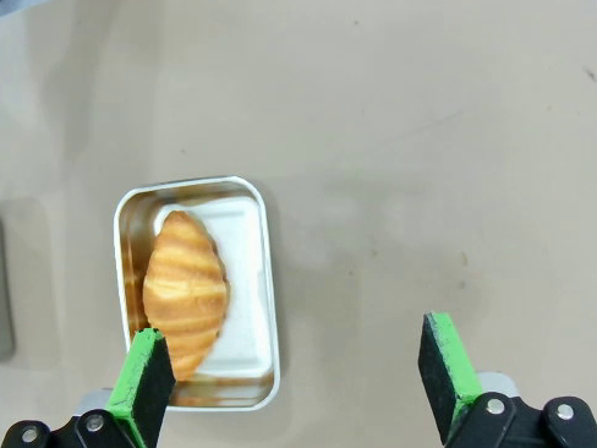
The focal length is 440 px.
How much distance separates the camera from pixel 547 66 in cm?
35.8

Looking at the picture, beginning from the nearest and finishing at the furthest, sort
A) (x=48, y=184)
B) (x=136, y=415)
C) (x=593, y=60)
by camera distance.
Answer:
(x=136, y=415)
(x=593, y=60)
(x=48, y=184)

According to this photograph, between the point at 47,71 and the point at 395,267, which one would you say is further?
the point at 47,71

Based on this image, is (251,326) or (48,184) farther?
(48,184)

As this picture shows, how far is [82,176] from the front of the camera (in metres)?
0.405

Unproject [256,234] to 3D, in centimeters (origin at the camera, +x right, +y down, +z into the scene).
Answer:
(-3.6, 0.9, 38.2)

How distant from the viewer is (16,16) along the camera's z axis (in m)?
0.422

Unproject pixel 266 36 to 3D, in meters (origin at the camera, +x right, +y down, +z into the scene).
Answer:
(-0.029, -0.174, 0.387)

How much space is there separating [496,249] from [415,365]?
12.4 centimetres

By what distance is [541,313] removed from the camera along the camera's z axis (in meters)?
0.357

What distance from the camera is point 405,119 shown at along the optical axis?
37.3 cm

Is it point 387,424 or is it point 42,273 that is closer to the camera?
point 387,424

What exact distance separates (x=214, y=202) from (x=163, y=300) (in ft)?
0.322

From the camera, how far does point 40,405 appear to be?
1.351 ft

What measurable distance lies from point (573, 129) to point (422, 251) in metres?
0.189

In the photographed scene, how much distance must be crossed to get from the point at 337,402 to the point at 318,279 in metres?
0.113

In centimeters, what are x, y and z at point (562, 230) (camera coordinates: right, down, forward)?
(24.0, 0.5, 35.6)

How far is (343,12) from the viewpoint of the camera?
1.244 feet

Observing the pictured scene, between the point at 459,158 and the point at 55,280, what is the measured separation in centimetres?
40.9

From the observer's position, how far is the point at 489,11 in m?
0.364

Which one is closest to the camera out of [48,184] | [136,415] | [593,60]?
[136,415]

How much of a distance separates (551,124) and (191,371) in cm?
39.3

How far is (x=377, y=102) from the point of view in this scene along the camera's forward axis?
1.232 ft
